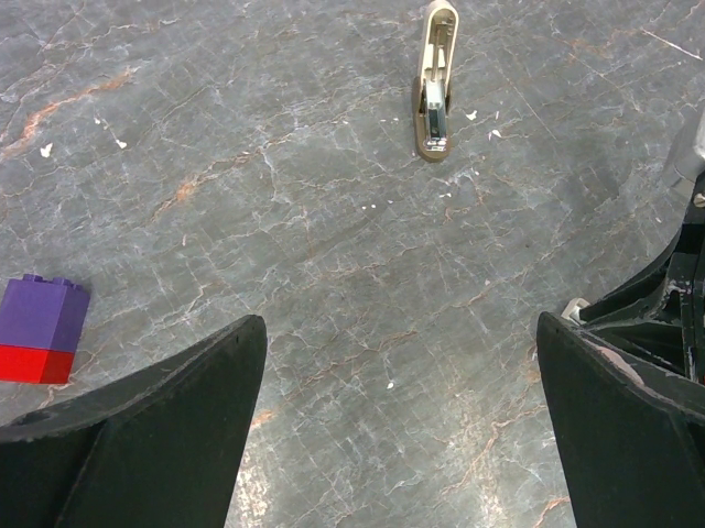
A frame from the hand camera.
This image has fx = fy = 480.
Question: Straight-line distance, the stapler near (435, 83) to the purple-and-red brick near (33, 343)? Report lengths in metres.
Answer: 0.314 metres.

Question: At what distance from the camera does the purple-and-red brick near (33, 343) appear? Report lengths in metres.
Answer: 0.290 metres.

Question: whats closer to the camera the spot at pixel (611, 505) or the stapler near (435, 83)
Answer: The spot at pixel (611, 505).

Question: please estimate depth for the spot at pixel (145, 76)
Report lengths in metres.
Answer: 0.371 metres.

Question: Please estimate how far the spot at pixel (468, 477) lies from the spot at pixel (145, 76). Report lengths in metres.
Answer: 0.373 metres.

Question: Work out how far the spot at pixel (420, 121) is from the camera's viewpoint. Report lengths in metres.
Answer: 0.373 metres.

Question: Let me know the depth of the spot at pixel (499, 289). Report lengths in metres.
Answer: 0.352 metres.

